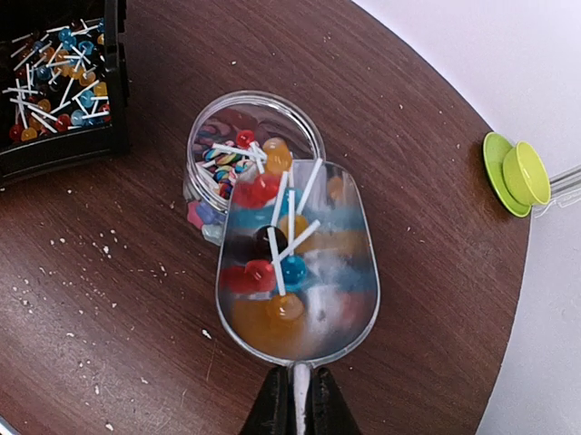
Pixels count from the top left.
Q: Let me check the distance from pixel column 215, row 331 to pixel column 291, row 242.
A. 247 millimetres
B. 140 millimetres
A: B
Q: Pixel column 215, row 331 vs pixel column 369, row 206, which is nearer the lens?
A. pixel column 369, row 206
B. pixel column 215, row 331
A: B
Q: distance camera pixel column 211, row 98
A. 481 millimetres
B. 284 millimetres
A: B
Q: Kindly provide the distance between pixel column 369, row 206 and pixel column 223, row 23.
A. 280 millimetres
B. 545 millimetres
C. 143 millimetres
A: A
